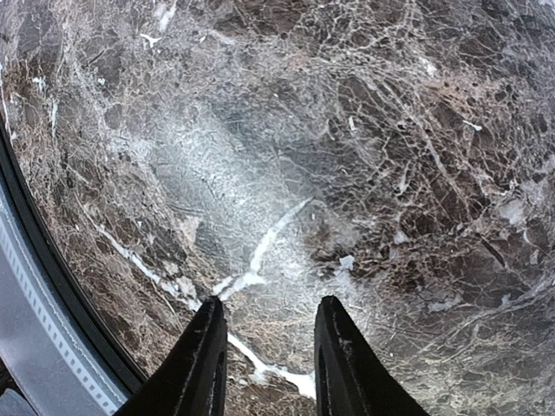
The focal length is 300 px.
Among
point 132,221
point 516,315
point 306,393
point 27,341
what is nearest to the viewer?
point 516,315

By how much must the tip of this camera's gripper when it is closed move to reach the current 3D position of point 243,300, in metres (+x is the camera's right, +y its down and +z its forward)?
(-0.014, 0.016, 0.064)

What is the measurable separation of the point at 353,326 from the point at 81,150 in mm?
195

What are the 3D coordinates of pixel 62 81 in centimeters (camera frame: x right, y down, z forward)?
(-15.5, -9.6, 17.3)

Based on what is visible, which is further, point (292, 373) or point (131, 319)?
point (131, 319)

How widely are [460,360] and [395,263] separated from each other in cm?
6.4

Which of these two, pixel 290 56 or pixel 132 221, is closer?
pixel 290 56

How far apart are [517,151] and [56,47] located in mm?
304

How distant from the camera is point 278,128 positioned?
0.124 metres

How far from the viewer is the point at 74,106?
0.561ft

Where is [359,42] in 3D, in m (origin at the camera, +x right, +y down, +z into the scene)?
(0.037, -0.068, 0.105)

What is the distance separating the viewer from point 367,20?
4.01 inches

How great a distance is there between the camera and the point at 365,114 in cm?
11.0

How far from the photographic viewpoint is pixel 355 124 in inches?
4.42

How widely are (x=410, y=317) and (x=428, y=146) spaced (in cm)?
7.4

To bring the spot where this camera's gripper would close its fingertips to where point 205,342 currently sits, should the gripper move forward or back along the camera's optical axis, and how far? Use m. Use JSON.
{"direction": "back", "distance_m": 0.023}

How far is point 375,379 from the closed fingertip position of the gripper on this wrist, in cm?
4.0

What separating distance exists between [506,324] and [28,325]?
45.0 centimetres

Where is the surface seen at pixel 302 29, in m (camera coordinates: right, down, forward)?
(0.014, -0.077, 0.112)

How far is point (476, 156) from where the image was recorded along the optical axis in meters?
0.097

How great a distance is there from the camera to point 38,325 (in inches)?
9.80

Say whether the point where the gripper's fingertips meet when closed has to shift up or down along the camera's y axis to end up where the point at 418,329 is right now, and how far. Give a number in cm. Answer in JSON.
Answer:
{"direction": "down", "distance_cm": 2.5}

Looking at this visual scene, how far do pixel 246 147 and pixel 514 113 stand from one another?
0.118 m

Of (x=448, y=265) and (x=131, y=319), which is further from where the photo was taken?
(x=131, y=319)

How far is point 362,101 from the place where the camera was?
11.0 cm

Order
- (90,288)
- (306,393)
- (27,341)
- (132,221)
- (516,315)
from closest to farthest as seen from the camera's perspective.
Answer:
(516,315)
(306,393)
(132,221)
(90,288)
(27,341)

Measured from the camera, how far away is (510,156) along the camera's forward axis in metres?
0.091
